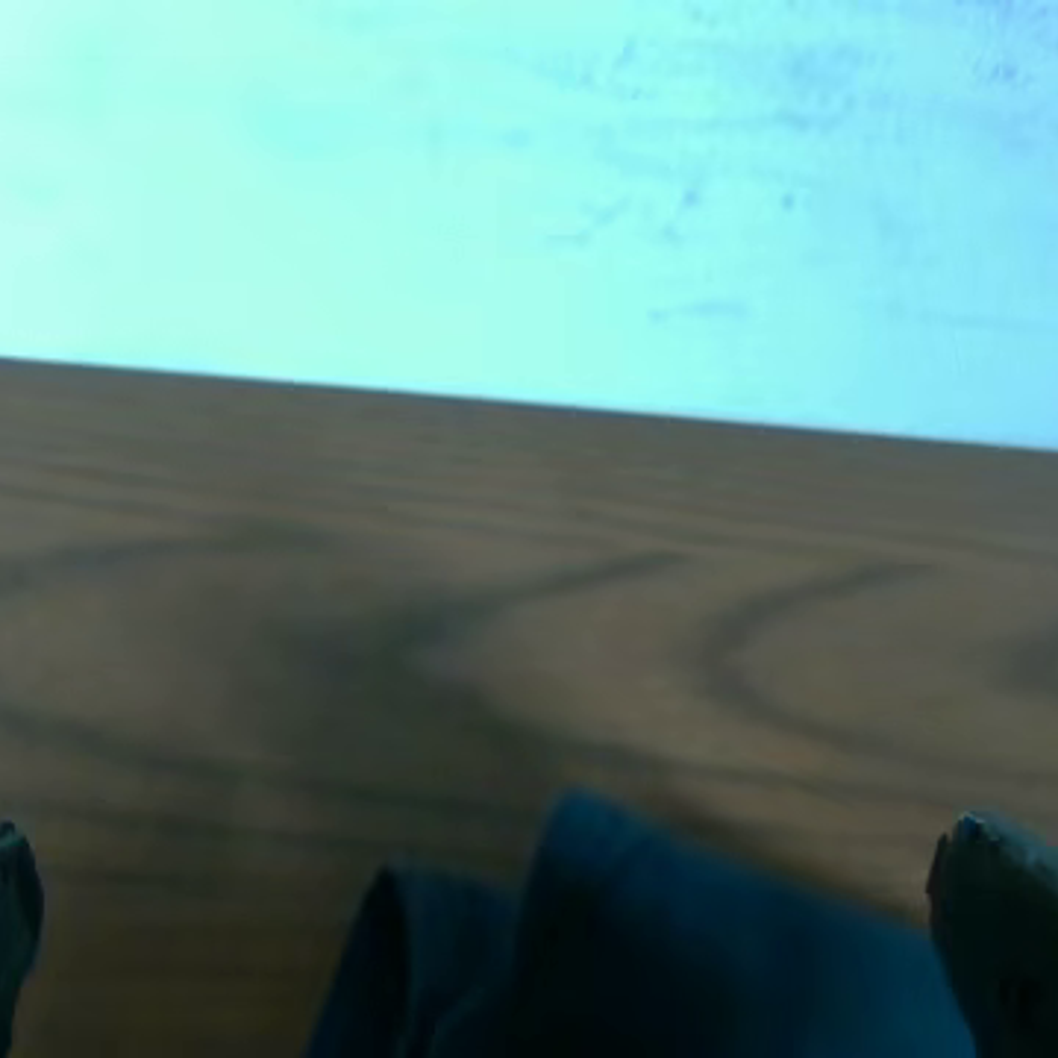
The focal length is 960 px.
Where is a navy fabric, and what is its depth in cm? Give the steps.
Location: (653, 953)
Edges: (357, 925), (900, 925)
Apparent span = 900 − 357 = 543 px
Actual span ≈ 12.4 cm
Depth = focal length × actual span / apparent span = 960 × 12.4 / 543 = 21.9 cm
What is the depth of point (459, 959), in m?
0.195
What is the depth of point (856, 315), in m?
0.310
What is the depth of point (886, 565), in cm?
30.7
